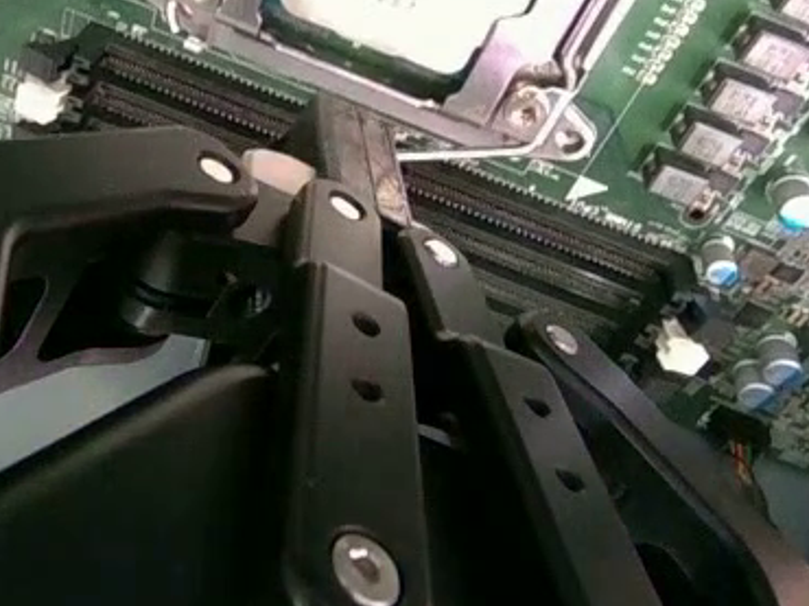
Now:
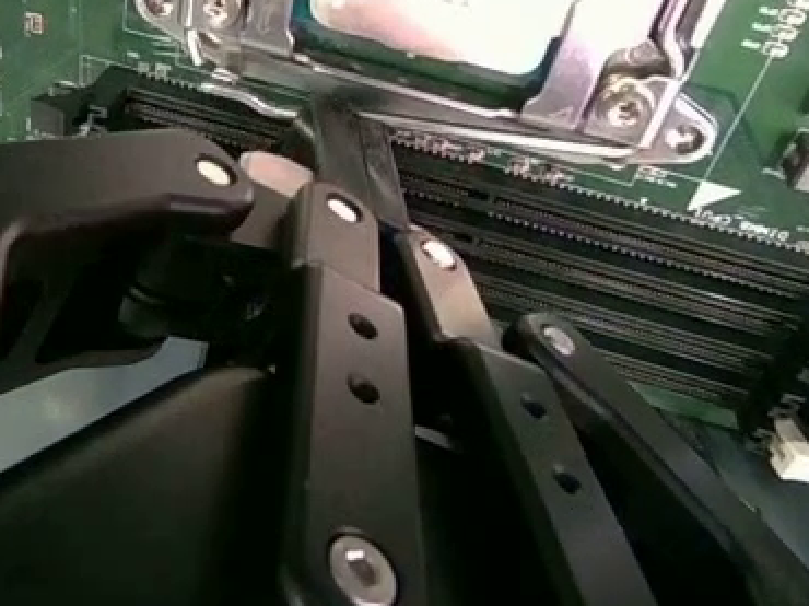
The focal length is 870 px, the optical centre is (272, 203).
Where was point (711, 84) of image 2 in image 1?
[595, 99]
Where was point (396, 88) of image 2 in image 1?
[341, 72]
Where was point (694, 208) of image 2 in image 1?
[571, 199]
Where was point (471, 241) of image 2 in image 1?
hidden
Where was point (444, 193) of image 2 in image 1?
hidden
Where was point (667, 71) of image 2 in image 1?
[563, 84]
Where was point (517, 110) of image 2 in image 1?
[439, 103]
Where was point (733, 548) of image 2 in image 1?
on the gripper
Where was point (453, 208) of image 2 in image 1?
hidden
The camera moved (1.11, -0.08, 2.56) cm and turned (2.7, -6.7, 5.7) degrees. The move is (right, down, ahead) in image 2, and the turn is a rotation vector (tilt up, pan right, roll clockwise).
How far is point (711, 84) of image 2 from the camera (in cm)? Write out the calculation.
In image 1: (595, 99)
Lens distortion: small
Without the rotation = (595, 99) rotated by (-2.7, 6.7, -5.7) degrees = (703, 98)
Disparity in y = 98 − 84 = 14 px
Pixels from centre = 98 − 203 = -105 px
Depth = (focal length × move down − pixels from centre × move ahead) / disparity = (870 × (-0.08) − (-105) × 2.56) / 14 = (-69.6 − (-268.8)) / 14 = 199.2 / 14 = 14.2 cm
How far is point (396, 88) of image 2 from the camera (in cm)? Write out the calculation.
In image 1: (341, 72)
Lens distortion: small
Without the rotation = (341, 72) rotated by (-2.7, 6.7, -5.7) degrees = (432, 101)
Disparity in x = 432 − 396 = 36 px
Pixels from centre = 432 − 272 = 160 px
Depth = (focal length × move right − pixels from centre × move ahead) / disparity = (870 × 1.11 − 160 × 2.56) / 36 = (965.7 − 409.6) / 36 = 556.1 / 36 = 15.4 cm
